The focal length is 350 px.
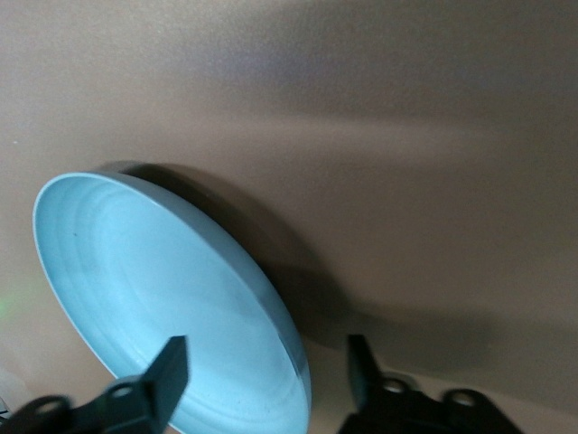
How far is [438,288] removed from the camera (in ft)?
0.435

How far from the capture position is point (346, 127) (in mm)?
121

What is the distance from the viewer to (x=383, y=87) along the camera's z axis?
109mm

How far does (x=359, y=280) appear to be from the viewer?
0.149 m

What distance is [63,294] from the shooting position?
0.249 meters

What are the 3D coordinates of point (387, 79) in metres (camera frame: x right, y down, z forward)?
(0.030, -0.043, 0.108)

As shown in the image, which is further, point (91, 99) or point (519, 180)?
point (91, 99)

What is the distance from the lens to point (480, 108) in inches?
3.90

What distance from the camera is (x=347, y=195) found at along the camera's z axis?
13.3 cm

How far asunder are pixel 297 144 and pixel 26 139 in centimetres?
20.7

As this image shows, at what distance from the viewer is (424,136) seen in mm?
110

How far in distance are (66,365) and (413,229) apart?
1.571 ft

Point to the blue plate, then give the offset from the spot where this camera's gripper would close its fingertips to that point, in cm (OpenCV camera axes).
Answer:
(153, 280), offset (-8.0, -1.9, 6.4)

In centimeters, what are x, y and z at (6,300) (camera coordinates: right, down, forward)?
(-35.2, 10.2, 42.8)

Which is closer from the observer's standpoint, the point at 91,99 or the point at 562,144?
the point at 562,144

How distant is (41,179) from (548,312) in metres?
0.303

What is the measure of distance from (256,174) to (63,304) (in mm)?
199

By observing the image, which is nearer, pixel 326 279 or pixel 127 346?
pixel 326 279
